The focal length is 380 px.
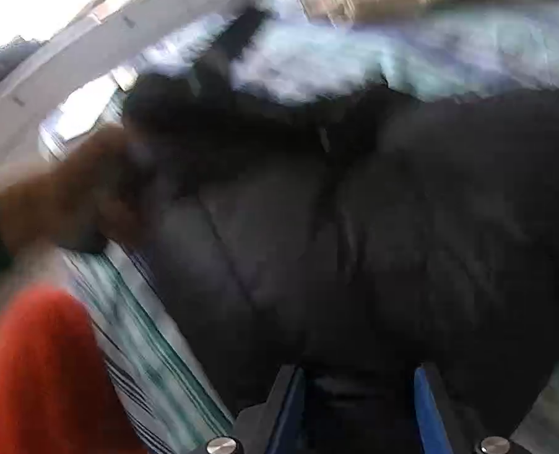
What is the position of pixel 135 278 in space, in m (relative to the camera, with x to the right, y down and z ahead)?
(-0.124, 0.040, 0.307)

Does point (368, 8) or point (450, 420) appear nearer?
point (450, 420)

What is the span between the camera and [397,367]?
0.364 ft

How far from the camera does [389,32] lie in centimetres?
48.7

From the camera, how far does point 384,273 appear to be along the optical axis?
12.0 centimetres

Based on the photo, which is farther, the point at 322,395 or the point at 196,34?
the point at 196,34

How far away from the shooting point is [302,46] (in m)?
0.515

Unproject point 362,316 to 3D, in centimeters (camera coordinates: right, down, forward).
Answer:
(2.6, 2.9, 11.7)

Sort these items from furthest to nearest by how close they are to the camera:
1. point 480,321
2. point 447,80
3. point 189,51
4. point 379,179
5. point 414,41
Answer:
point 189,51 > point 414,41 > point 447,80 > point 379,179 > point 480,321

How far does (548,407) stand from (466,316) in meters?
0.131

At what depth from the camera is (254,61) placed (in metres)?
0.519

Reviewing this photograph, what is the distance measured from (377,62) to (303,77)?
0.311 feet

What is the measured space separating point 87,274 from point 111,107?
36.3 cm

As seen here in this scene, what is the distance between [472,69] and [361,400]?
16.85 inches

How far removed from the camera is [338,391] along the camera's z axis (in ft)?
0.370

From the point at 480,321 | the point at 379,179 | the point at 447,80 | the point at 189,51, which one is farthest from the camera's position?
the point at 189,51

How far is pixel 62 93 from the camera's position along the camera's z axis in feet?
5.558

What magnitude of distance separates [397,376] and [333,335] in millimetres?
25

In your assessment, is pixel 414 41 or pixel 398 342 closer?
pixel 398 342

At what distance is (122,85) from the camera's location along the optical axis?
2.104ft

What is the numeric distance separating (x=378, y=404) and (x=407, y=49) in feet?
1.534

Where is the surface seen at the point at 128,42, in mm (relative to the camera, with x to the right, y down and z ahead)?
(-819, -949, 1694)

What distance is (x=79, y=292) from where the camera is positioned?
32.7 cm
